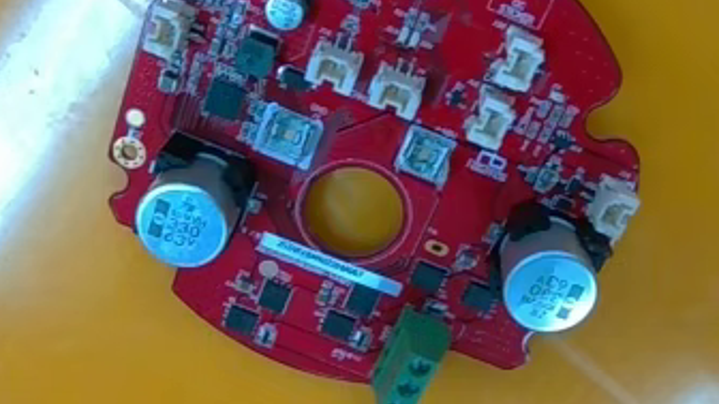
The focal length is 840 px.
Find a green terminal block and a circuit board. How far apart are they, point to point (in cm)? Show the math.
Green terminal block: at (414, 353), depth ≈ 15.1 cm
Circuit board: at (471, 78), depth ≈ 14.3 cm
Offset in the image plane ≈ 4.9 cm
Depth offset = 15.1 - 14.3 = 0.8 cm
Distance = √(offset in the image plane² + depth offset²) = √(4.9² + 0.8²) = 5.0 cm
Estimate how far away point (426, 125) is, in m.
0.147
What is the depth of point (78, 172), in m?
0.162
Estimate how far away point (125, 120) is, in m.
0.151
